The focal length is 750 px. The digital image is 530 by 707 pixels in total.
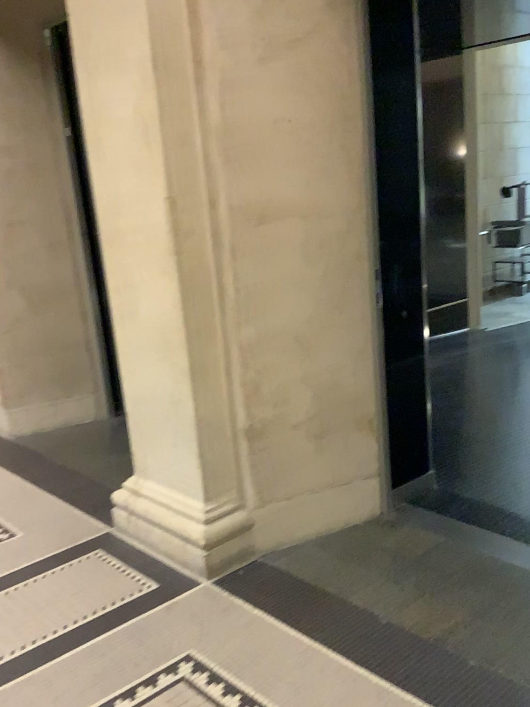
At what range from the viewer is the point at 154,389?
10.2 feet

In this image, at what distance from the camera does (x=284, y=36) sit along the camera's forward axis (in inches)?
109

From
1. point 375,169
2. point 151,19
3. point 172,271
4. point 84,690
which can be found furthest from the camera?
point 375,169

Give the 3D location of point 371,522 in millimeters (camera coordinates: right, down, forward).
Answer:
(471, 747, 3282)

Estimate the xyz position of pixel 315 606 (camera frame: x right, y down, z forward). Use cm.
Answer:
(18, 91, 267)

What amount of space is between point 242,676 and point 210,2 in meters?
2.28

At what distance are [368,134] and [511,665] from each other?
6.57 feet

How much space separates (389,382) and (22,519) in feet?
6.24

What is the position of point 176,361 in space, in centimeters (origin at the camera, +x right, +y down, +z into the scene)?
(-36, 3, 299)

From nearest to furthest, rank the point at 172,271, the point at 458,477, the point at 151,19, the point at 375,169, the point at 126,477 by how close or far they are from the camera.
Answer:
the point at 151,19 → the point at 172,271 → the point at 375,169 → the point at 458,477 → the point at 126,477

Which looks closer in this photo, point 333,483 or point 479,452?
point 333,483

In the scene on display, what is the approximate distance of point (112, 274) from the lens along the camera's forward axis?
325 cm

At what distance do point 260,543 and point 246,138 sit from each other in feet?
5.34

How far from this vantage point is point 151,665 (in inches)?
95.2

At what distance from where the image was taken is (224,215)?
2.84 m

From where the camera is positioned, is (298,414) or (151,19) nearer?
(151,19)

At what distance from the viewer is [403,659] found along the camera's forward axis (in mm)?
2339

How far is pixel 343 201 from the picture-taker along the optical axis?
3.00 m

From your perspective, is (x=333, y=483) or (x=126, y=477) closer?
(x=333, y=483)

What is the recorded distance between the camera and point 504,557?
2.89 m

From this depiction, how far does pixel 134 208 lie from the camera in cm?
297

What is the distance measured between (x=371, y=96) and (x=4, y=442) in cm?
322

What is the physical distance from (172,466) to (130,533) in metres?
0.44
